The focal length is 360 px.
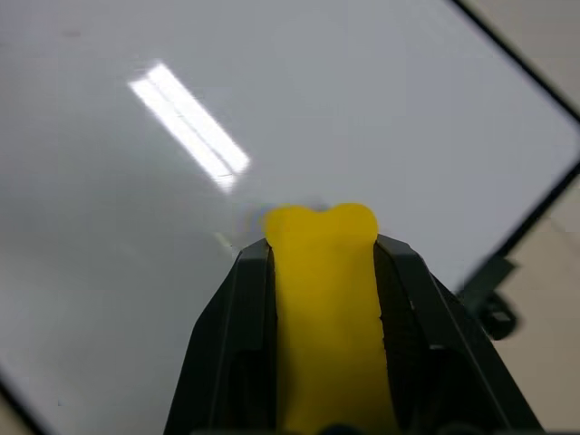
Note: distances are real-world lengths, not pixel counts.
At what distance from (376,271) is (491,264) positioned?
47 millimetres

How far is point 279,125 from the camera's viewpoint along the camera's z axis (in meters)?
0.12

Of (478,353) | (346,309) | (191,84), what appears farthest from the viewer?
(191,84)

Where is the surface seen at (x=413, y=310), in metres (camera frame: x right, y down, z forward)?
(0.024, 0.017, 0.066)

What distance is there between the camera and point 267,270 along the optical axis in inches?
3.12

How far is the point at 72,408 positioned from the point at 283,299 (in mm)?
60

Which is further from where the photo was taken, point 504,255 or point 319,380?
point 504,255

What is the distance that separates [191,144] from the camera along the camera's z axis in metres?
0.11

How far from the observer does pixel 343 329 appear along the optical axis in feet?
0.27

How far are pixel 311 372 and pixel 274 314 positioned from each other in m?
0.01

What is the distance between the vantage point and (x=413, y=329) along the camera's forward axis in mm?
66

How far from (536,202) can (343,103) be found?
7.1 cm

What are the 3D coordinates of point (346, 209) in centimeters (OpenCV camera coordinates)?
(1.7, -0.2, 9.7)

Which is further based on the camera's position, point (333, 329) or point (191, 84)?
point (191, 84)

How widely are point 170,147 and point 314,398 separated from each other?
8.3cm

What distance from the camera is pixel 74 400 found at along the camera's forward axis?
0.09 m

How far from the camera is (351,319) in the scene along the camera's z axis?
83 millimetres

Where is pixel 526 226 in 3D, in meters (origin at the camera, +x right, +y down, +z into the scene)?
(0.078, 0.003, 0.114)

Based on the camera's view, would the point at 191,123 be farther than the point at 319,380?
Yes

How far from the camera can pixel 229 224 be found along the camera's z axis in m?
0.11

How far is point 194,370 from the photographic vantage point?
6.0 centimetres

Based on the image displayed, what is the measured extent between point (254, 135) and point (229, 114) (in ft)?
0.03

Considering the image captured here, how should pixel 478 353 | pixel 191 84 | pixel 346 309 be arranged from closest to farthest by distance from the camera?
1. pixel 478 353
2. pixel 346 309
3. pixel 191 84
